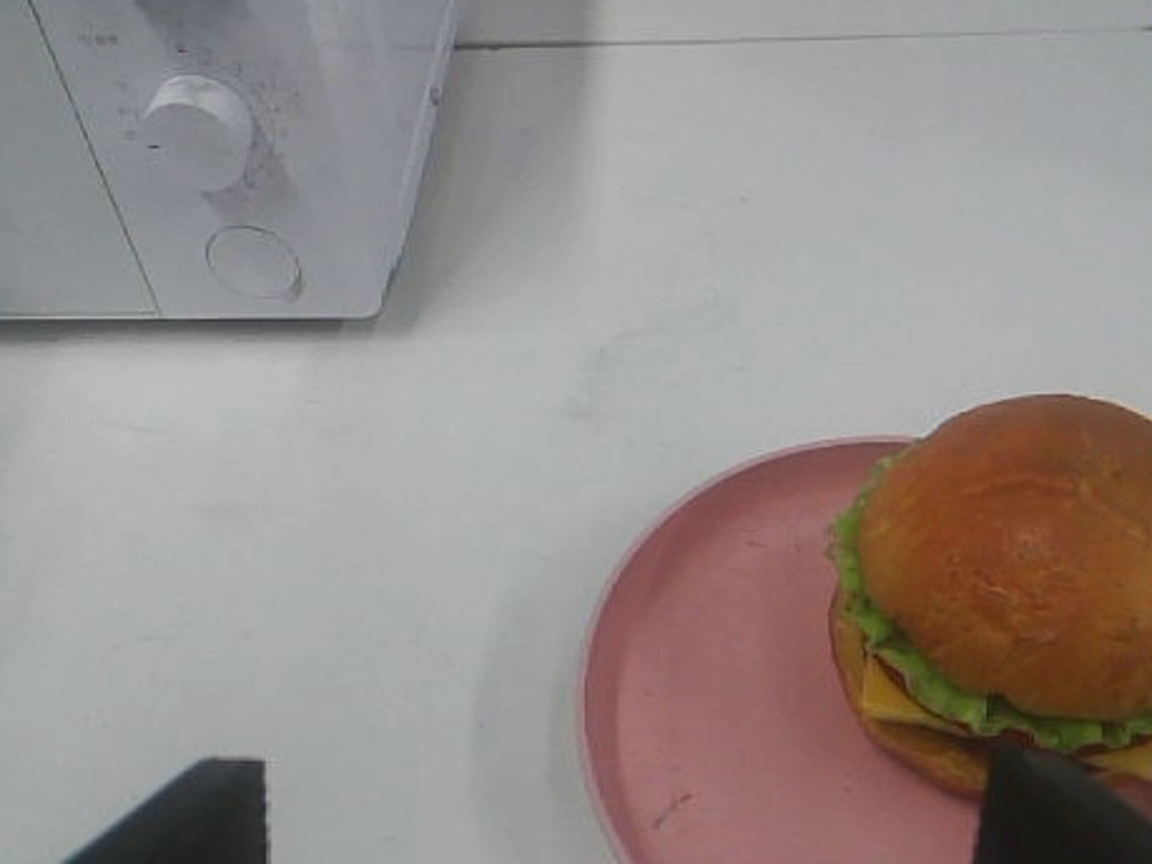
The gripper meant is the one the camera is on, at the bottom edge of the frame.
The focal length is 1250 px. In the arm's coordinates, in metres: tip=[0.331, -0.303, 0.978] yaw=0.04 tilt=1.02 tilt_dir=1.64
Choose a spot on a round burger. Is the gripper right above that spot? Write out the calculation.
Round burger: pixel (1055, 586)
Going straight down, the gripper lands: below the picture
Gap right in the picture: about 0.108 m
Gap up in the picture: about 0.133 m
Picture right, in the arm's axes = (cos(yaw), sin(yaw)) = (cos(0.04), sin(0.04)) = (0.999, 0.040)
Picture up, in the arm's axes = (-sin(yaw), cos(yaw)) = (-0.040, 0.999)
Move = gap right * picture right + gap up * picture up = 0.108 * (0.999, 0.040) + 0.133 * (-0.040, 0.999) = (0.103, 0.137) m
New position = tip + move = (0.331, -0.303) + (0.103, 0.137) = (0.434, -0.166) m
Distance to move = sqrt(0.103^2 + 0.137^2) = 0.171 m
Lined up (within 0.02 m)? 0.171 >= 0.02, so no
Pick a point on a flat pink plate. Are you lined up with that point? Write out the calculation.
Flat pink plate: pixel (749, 797)
Going straight down, the gripper lands: below the picture
Gap right in the picture: about 0.034 m
Gap up in the picture: about 0.118 m
Picture right, in the arm's axes = (cos(yaw), sin(yaw)) = (cos(0.04), sin(0.04)) = (0.999, 0.040)
Picture up, in the arm's axes = (-sin(yaw), cos(yaw)) = (-0.040, 0.999)
Move = gap right * picture right + gap up * picture up = 0.034 * (0.999, 0.040) + 0.118 * (-0.040, 0.999) = (0.029, 0.119) m
New position = tip + move = (0.331, -0.303) + (0.029, 0.119) = (0.360, -0.184) m
Distance to move = sqrt(0.029^2 + 0.119^2) = 0.122 m
Lined up (within 0.02 m)? 0.122 >= 0.02, so no
